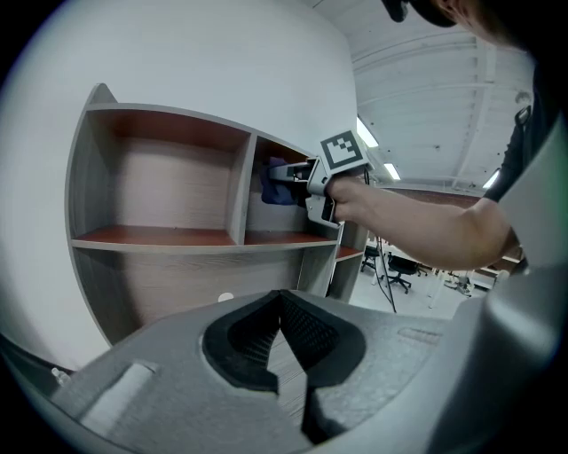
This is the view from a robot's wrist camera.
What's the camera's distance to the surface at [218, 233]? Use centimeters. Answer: 28.8 centimeters
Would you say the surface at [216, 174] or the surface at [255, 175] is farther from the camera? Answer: the surface at [255, 175]
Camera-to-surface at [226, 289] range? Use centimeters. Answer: 37.4 centimeters
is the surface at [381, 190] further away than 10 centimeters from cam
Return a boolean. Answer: true
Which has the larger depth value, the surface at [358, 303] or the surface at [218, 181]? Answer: the surface at [358, 303]
